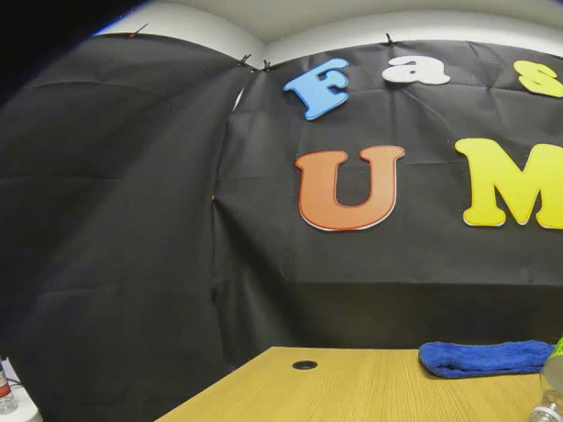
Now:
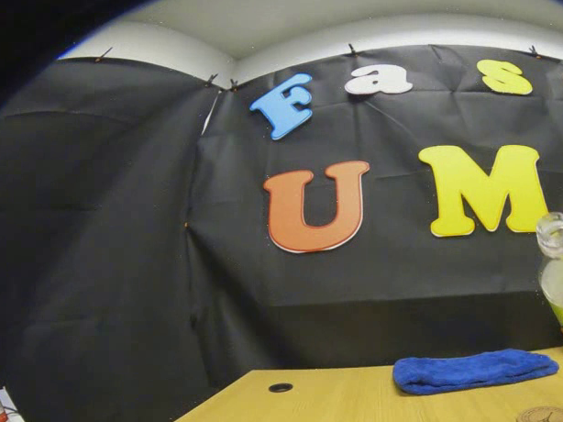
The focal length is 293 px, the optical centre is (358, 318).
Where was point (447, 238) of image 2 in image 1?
[478, 227]
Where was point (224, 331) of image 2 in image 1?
[245, 307]
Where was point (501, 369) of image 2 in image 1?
[525, 358]
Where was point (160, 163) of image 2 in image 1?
[189, 136]
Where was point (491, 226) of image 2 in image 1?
[521, 219]
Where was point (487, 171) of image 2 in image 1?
[520, 166]
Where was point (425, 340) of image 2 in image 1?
[450, 326]
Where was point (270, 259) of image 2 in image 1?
[299, 235]
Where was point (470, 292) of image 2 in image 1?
[498, 281]
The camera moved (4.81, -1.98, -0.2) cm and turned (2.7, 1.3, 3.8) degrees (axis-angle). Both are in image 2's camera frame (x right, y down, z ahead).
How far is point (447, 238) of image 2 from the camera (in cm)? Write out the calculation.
In image 1: (478, 227)
Lens distortion: too large to triangulate
Depth by eye ≈ 66.6 cm
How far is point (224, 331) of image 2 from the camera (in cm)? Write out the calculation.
In image 1: (245, 307)
Lens distortion: too large to triangulate
Depth by eye ≈ 80.4 cm
